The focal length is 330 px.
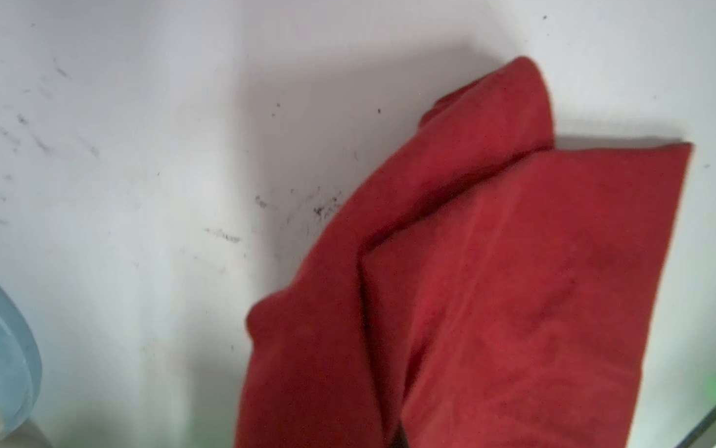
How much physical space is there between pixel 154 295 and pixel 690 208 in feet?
1.044

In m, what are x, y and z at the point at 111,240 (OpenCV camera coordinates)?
(-0.159, 0.010, 0.212)

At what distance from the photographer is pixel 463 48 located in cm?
15.1

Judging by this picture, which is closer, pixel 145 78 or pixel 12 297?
pixel 145 78

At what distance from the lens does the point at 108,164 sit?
193 millimetres

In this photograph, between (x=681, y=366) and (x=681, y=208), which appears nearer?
(x=681, y=208)

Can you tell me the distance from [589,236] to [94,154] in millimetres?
274

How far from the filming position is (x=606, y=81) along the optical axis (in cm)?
15.0

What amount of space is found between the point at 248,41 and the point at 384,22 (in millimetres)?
65

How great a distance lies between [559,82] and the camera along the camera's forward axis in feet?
0.498

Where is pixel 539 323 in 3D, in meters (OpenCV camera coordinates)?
(0.099, 0.051, 0.178)

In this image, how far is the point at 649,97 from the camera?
15.1 centimetres

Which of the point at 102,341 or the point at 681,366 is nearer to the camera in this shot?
the point at 681,366

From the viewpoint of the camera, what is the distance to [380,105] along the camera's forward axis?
0.165 metres

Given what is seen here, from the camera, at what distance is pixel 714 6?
0.137 meters

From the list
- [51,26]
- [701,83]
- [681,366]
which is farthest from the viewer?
[681,366]

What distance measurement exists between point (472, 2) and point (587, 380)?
0.657ft

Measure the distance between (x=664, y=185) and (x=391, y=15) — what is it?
0.491ft

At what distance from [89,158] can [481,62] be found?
219mm

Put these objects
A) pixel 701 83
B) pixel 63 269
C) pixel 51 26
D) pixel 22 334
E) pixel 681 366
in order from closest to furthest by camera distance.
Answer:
pixel 701 83 < pixel 51 26 < pixel 681 366 < pixel 63 269 < pixel 22 334

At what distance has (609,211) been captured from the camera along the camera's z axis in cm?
16.1

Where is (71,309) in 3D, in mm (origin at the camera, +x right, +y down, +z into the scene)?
(-209, 58, 238)

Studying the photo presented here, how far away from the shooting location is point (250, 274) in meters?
0.211
